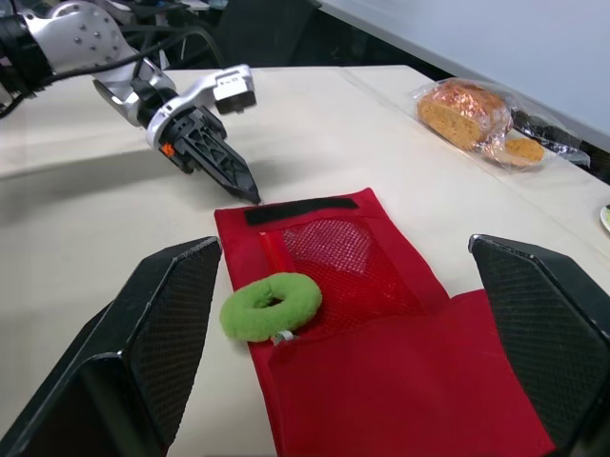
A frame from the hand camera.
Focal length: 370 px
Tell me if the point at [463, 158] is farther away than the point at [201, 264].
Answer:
Yes.
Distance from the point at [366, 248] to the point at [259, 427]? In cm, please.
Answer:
18.4 cm.
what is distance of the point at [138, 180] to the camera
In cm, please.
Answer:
39.5 cm.
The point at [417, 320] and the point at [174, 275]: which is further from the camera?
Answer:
The point at [417, 320].
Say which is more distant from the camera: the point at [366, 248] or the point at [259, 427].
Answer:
The point at [366, 248].
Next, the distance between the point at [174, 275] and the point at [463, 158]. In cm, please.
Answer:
55.4 cm.
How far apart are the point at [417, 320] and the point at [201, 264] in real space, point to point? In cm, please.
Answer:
24.0 cm.
